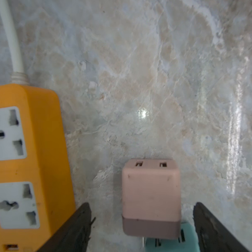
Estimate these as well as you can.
more remote of the pink USB adapter at (151, 196) and pixel (55, 104): pixel (55, 104)
more remote of pixel (23, 239) and pixel (218, 16): pixel (23, 239)
Euclidean distance the pink USB adapter at (151, 196) to pixel (23, 239) (cm): 10.2
